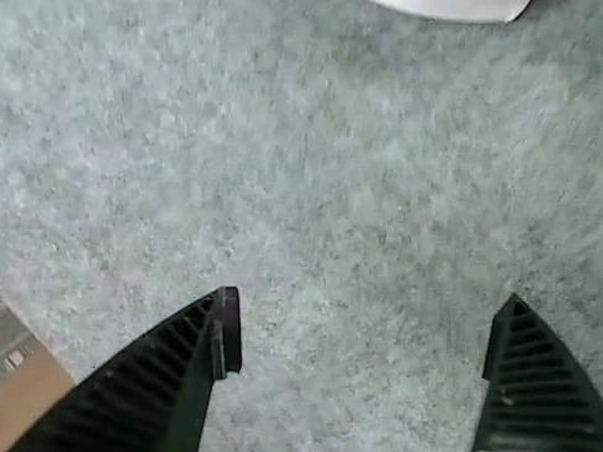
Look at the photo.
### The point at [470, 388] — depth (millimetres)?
Roughly 226 millimetres.

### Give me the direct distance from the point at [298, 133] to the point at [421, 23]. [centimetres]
Around 5.4 centimetres.

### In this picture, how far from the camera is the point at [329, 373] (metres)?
The depth is 0.225 metres.

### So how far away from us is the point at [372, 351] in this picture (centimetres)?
Around 22.3 centimetres.

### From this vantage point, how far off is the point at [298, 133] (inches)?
Approximately 7.9 inches.

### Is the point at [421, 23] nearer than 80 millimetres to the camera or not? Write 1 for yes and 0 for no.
0

